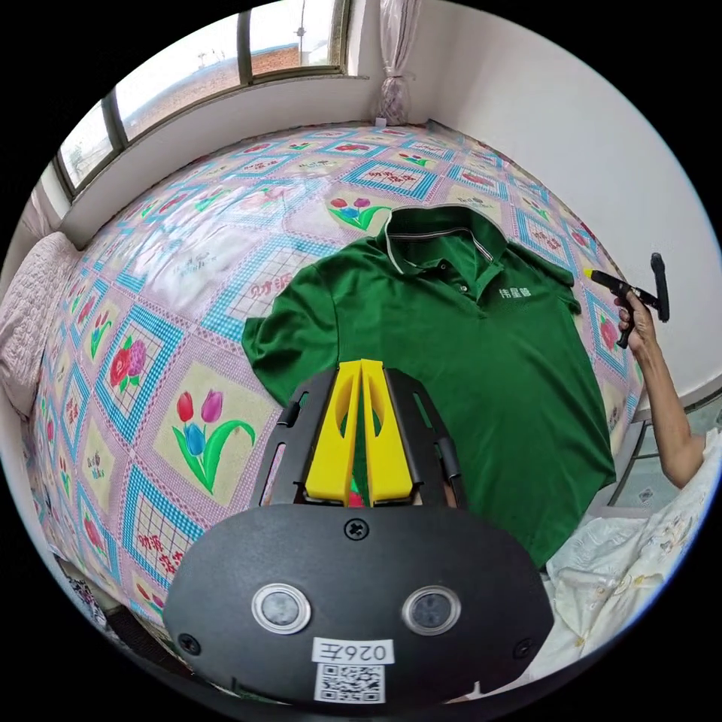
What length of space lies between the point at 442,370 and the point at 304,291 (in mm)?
270

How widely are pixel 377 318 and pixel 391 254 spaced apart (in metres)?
0.119

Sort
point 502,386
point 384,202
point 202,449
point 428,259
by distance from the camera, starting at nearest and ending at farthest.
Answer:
point 202,449, point 502,386, point 428,259, point 384,202

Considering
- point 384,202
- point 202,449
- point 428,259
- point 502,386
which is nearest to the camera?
point 202,449

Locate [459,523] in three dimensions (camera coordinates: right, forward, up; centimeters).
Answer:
(2.7, 4.6, -4.4)

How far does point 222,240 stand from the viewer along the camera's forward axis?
1.367ft

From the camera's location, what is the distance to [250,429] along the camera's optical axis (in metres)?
0.283

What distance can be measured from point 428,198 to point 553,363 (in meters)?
0.576

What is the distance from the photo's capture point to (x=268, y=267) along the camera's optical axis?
387mm

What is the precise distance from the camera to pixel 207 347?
0.326m

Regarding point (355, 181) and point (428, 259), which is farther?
point (355, 181)

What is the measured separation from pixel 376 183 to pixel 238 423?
74.8cm

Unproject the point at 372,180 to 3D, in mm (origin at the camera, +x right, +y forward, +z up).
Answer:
(30, 529, 606)

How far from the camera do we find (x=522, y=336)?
0.354m

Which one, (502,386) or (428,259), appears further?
(428,259)

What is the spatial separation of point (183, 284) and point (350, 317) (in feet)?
1.380

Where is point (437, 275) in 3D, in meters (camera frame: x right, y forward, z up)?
(0.146, 0.380, 0.180)

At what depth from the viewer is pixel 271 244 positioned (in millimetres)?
410

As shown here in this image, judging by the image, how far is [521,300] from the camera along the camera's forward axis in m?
0.385

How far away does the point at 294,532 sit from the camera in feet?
0.146

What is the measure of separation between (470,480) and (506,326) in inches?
11.57

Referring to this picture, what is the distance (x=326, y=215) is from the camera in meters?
0.448
